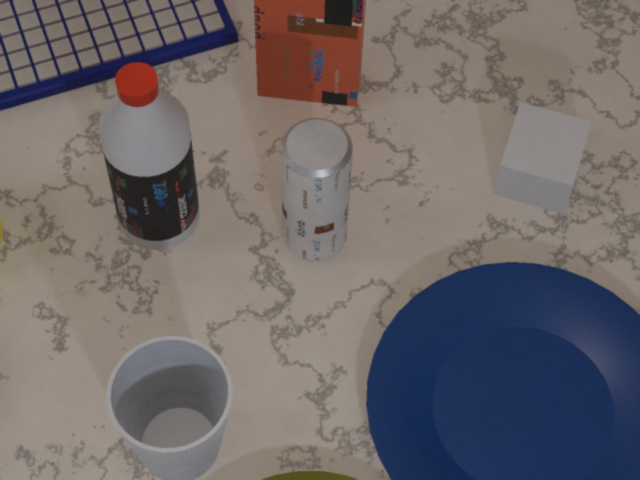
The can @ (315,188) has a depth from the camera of 100.8 cm.
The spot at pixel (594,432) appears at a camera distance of 103.6 cm.
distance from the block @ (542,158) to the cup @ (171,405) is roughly 35.9 cm
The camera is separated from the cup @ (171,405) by 103.6 cm.
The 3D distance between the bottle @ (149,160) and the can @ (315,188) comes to 12.4 cm.
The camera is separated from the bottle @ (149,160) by 99.8 cm.
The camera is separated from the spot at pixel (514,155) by 111.1 cm.
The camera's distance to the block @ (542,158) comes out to 111.0 cm.
